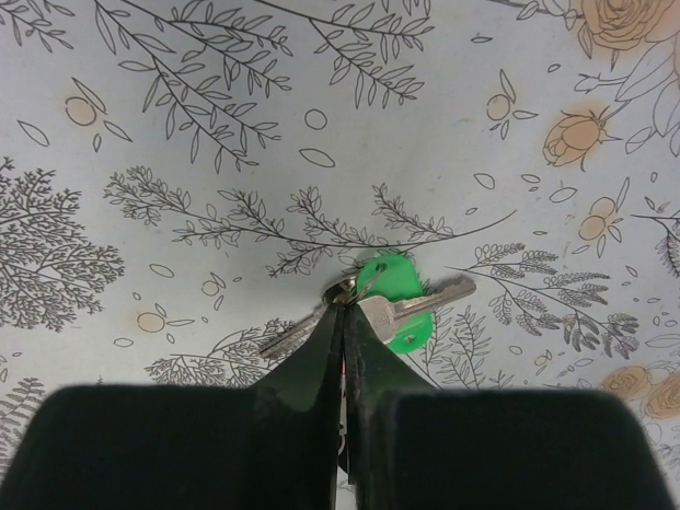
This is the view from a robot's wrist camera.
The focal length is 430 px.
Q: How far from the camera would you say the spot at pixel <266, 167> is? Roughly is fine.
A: ~5 inches
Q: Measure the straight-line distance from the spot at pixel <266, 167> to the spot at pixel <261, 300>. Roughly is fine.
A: ~2 inches
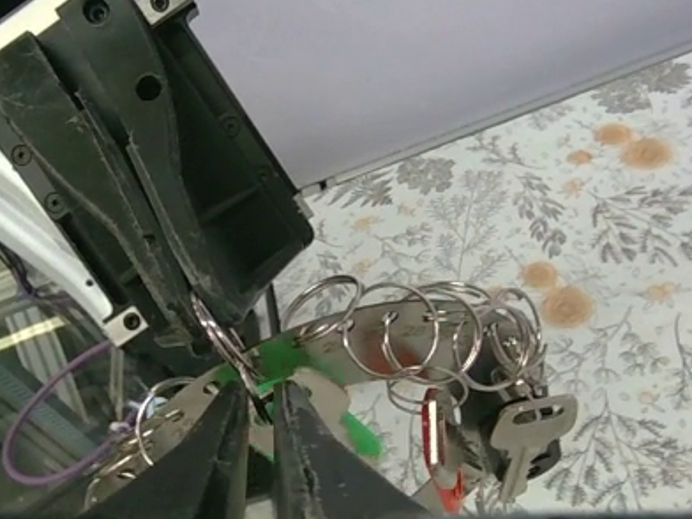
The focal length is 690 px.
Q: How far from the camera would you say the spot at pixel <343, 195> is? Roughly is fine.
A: ~29 inches
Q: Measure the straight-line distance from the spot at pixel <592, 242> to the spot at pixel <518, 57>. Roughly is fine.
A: ~10 inches
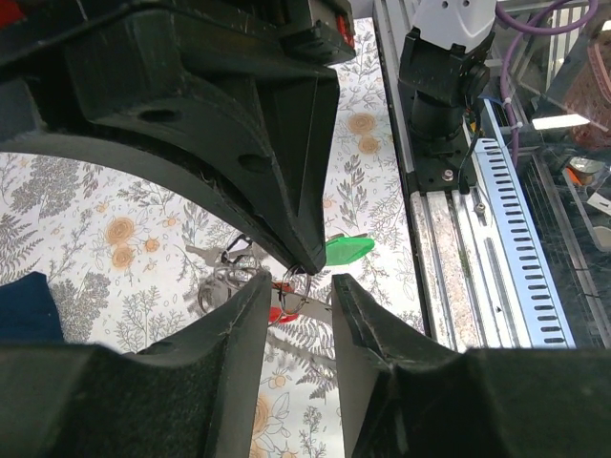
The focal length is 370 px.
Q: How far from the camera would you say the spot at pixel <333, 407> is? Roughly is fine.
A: ~14 inches
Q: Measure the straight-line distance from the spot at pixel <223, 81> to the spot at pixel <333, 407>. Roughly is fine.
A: ~14 inches
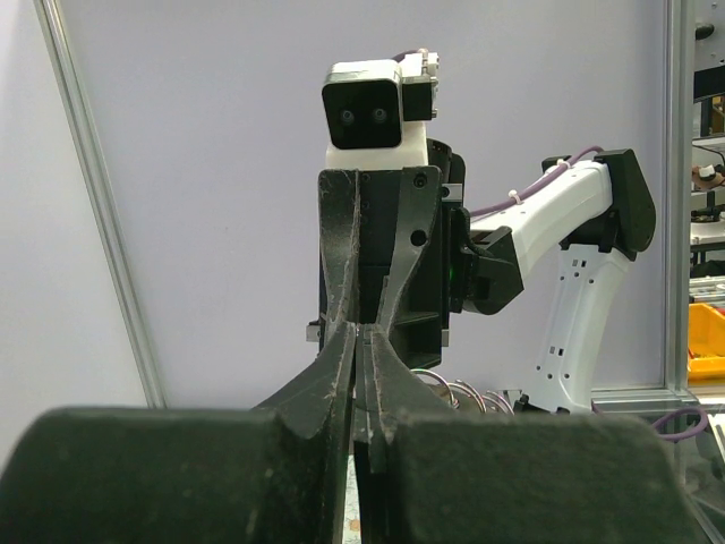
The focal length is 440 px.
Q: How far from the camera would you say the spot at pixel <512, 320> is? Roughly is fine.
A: ~32 inches
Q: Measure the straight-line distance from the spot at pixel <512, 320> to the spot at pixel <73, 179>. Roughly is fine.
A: ~34 inches
